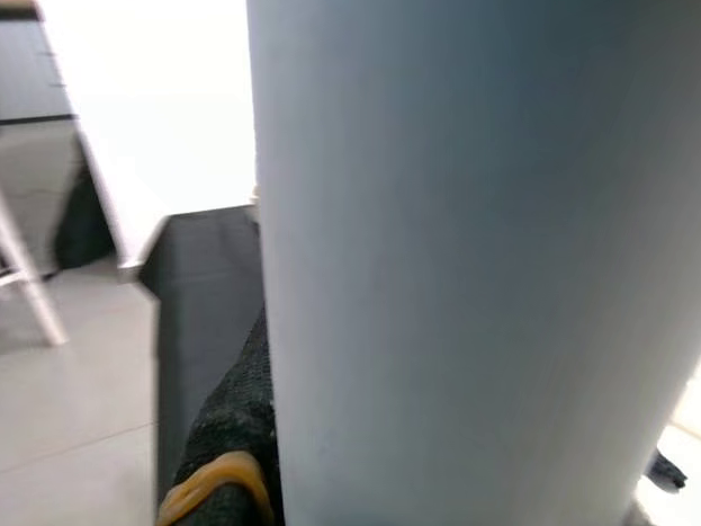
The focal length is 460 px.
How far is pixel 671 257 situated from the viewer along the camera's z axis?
0.04 meters

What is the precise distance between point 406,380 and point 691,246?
0.106 ft

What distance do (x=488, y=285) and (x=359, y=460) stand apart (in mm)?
30

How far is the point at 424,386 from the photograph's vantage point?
5.5 centimetres

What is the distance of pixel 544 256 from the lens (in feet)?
0.15

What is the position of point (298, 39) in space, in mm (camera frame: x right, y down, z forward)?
(-5, -23, 47)

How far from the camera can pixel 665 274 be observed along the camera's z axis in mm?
44

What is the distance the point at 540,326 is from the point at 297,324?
2.8cm

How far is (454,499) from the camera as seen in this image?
2.49 inches

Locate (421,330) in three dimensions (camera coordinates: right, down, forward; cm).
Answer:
(0.8, 0.8, 5.1)

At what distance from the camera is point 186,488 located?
0.207 feet

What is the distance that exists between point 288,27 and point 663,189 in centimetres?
4.0

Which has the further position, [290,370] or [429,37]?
[290,370]

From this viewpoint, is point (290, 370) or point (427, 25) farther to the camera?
point (290, 370)

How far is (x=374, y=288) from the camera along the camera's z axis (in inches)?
2.06

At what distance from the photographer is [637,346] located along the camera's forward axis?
0.158 feet

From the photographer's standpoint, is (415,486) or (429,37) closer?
(429,37)

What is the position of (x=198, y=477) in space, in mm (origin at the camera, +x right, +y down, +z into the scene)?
(-21, 30, 64)

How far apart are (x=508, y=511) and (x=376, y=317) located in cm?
3.6

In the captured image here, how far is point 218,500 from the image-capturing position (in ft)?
0.21
